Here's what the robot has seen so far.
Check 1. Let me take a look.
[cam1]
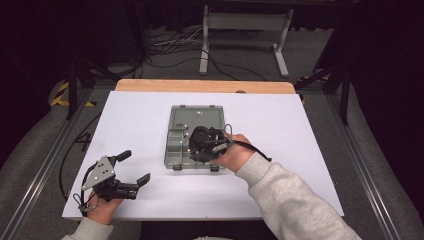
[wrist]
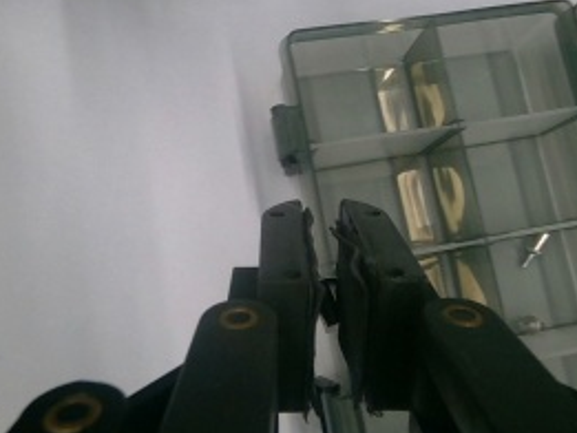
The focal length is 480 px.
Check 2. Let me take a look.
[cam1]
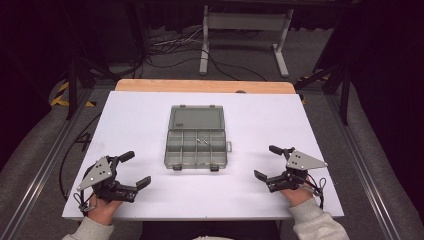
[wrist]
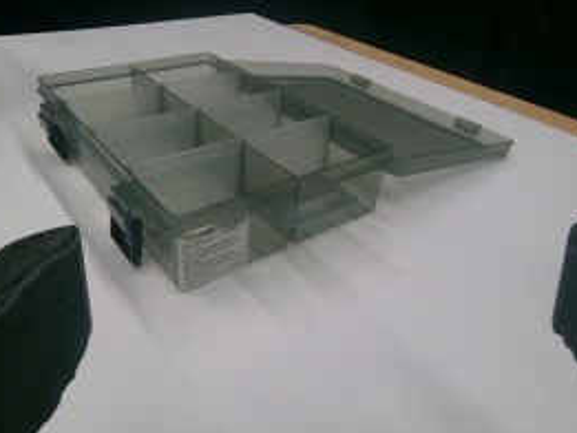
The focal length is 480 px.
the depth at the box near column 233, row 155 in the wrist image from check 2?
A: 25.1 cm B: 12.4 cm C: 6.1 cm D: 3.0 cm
A
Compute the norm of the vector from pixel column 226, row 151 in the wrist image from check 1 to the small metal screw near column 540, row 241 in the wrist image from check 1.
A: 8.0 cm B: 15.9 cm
B
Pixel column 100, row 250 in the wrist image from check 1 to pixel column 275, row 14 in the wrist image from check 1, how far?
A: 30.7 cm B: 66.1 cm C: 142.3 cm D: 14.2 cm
D
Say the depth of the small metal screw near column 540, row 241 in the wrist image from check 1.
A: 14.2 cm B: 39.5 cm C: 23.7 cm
C
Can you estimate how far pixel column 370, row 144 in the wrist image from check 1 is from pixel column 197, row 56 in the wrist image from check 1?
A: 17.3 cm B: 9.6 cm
B
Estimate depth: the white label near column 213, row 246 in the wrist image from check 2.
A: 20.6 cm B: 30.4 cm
A
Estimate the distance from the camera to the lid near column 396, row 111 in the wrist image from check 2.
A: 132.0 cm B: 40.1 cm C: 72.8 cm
B
